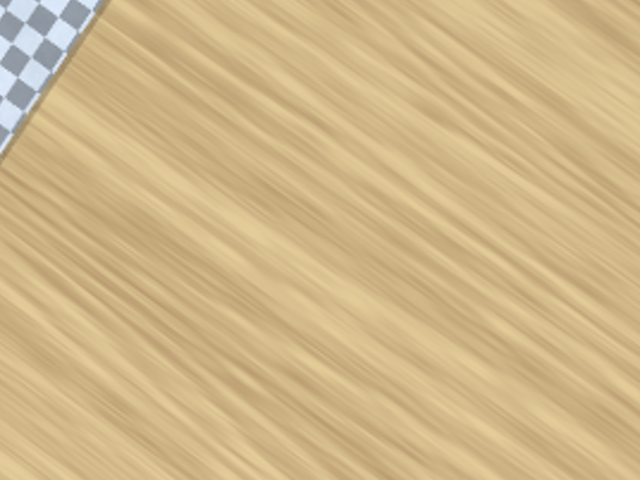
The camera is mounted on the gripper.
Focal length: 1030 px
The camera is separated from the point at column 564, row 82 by 18.4 cm.
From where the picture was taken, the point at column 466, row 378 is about 18.5 cm away.
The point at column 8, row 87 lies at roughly 99.4 cm from the camera.
